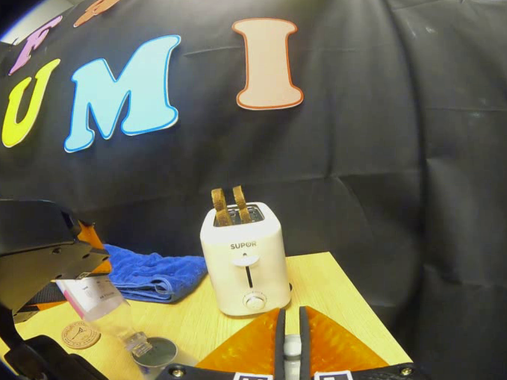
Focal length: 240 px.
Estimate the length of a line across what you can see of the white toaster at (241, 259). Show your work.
Real size ≈ 12.0 cm
Edges: (207, 265), (284, 253)
Apparent size = √((284 − 207)² + (265 − 253)²) = 78 px
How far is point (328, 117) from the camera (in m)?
0.557
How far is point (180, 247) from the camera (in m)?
0.562
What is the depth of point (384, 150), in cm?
51.8
